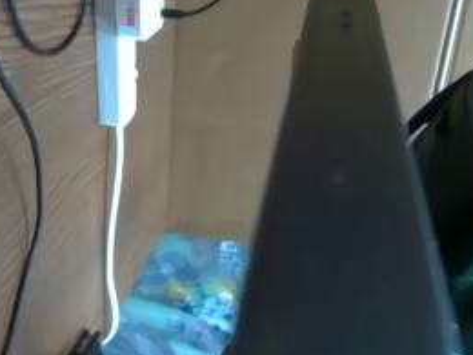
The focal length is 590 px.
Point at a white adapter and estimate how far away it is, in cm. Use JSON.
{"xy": [126, 2], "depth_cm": 56.4}
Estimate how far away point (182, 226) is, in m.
1.086
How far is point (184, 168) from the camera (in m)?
1.041
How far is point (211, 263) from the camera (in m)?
1.113
